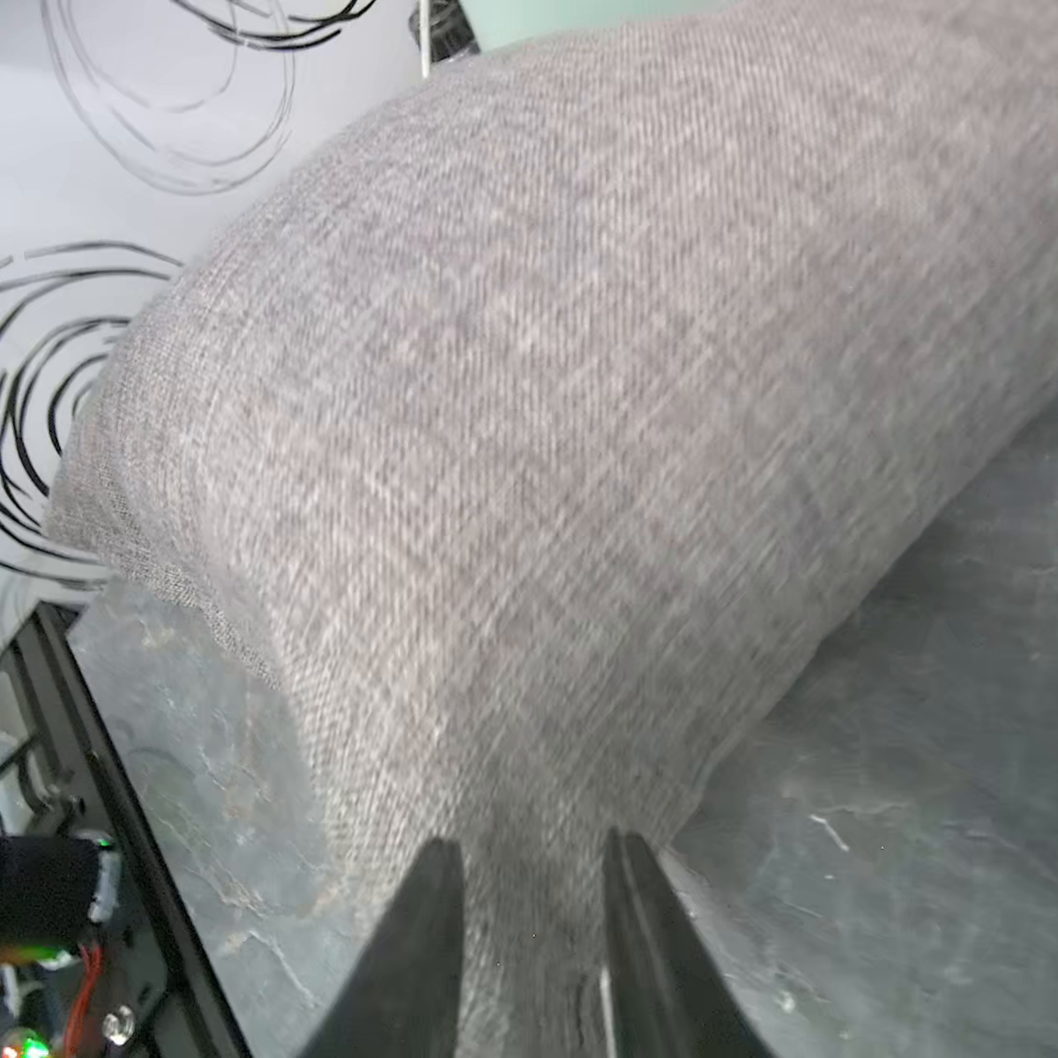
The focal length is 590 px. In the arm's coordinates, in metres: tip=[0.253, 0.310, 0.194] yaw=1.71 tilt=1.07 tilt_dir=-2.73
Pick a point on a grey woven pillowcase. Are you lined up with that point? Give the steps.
Grey woven pillowcase: pixel (546, 413)
Spot straight below the gripper: (736, 894)
Error right in the picture ≈ 0.006 m (measured in the arm's xy plane; from this camera angle, the point appears left of the landing spot)
Error up in the picture ≈ 0.078 m
Picture right, in the arm's axes = (cos(yaw), sin(yaw)) = (cos(1.71), sin(1.71)) = (-0.139, 0.990)
Picture up, in the arm's axes = (-sin(yaw), cos(yaw)) = (-0.990, -0.139)
Move = error right × picture right + error up × picture up = 0.006 × (-0.139, 0.990) + 0.078 × (-0.990, -0.139) = (-0.078, -0.005) m
Target = tip + move = (0.253, 0.310) + (-0.078, -0.005) = (0.175, 0.305) m
Distance to move = √((-0.078)² + (-0.005)²) = 0.078 m
Lined up (within 0.02 m)? 0.078 ≥ 0.02, so no
